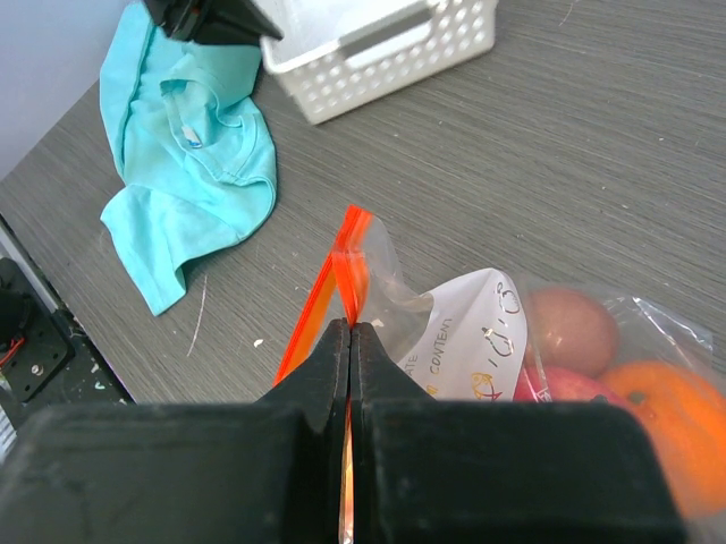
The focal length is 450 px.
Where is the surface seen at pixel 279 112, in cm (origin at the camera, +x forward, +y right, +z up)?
(48.6, -8.5, 18.0)

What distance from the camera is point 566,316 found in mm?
299

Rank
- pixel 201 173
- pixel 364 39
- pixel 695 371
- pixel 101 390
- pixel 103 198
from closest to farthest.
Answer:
pixel 695 371 < pixel 364 39 < pixel 101 390 < pixel 201 173 < pixel 103 198

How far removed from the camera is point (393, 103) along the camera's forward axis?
43.8 centimetres

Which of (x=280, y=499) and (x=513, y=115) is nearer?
(x=280, y=499)

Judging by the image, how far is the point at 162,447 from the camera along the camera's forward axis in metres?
0.033

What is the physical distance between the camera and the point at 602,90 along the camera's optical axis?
0.369 m

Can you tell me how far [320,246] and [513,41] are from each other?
0.879 ft

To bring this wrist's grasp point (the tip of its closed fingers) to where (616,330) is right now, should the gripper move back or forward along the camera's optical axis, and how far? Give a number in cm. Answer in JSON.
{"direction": "forward", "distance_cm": 14.1}

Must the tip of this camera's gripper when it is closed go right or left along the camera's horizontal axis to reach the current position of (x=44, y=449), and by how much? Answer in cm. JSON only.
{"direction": "left", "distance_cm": 2.1}

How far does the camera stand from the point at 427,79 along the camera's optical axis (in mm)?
436

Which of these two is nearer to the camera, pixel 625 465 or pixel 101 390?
pixel 625 465

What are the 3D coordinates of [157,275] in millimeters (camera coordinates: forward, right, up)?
(443, -199, 1)

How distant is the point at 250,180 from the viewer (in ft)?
1.441

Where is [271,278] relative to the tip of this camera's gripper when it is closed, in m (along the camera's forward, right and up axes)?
(0.255, -0.075, 0.017)

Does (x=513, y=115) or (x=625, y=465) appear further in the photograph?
(x=513, y=115)

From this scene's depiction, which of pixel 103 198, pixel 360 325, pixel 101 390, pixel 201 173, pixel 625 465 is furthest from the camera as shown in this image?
pixel 103 198

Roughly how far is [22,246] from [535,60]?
0.621 m

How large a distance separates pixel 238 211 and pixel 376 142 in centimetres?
14.9

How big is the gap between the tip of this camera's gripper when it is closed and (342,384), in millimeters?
58

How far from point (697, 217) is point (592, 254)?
0.238 ft

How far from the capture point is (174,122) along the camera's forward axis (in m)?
0.499

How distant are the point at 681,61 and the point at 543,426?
1.465ft

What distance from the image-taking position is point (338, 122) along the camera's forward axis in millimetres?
452

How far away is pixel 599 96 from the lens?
367 millimetres

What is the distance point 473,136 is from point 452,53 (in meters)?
0.086

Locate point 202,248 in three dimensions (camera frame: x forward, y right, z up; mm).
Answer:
(418, -145, 27)
